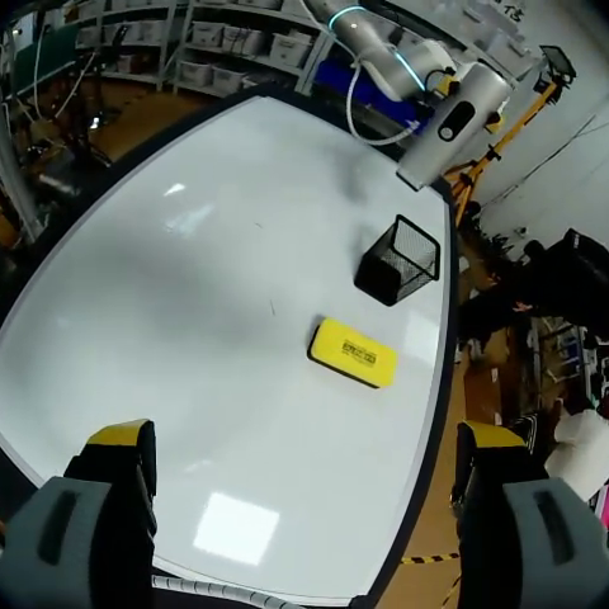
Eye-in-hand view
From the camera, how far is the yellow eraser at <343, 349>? Approx. 30.1 cm
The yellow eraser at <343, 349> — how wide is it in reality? Approx. 5.0 cm
